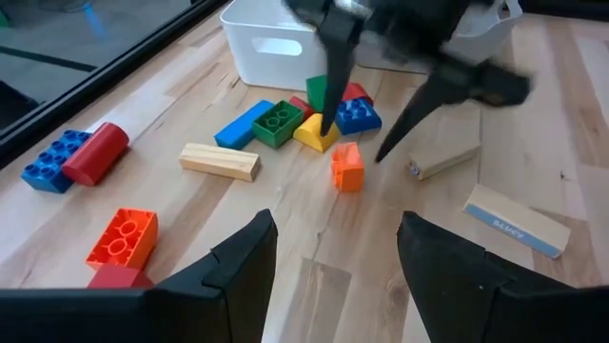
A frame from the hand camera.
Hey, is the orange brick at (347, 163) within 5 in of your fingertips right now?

no

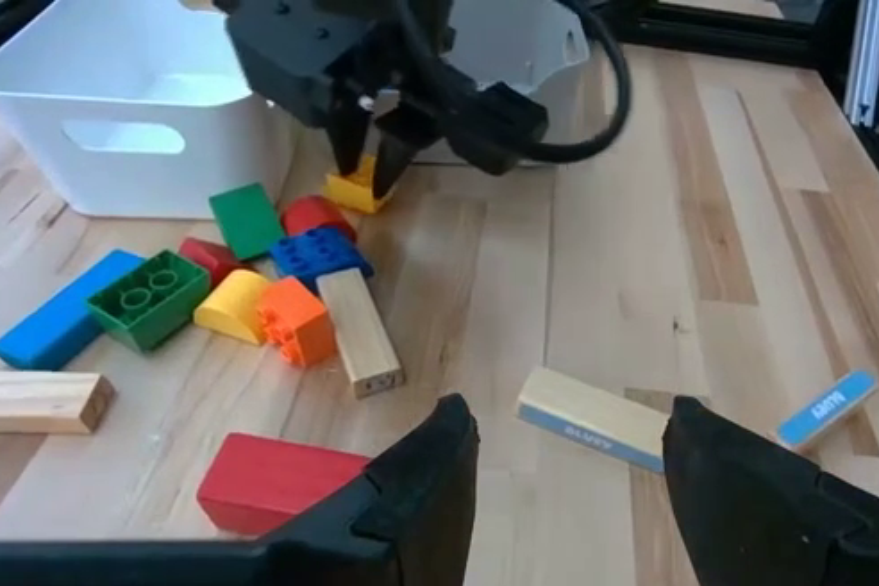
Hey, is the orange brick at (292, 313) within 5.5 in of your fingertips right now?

no

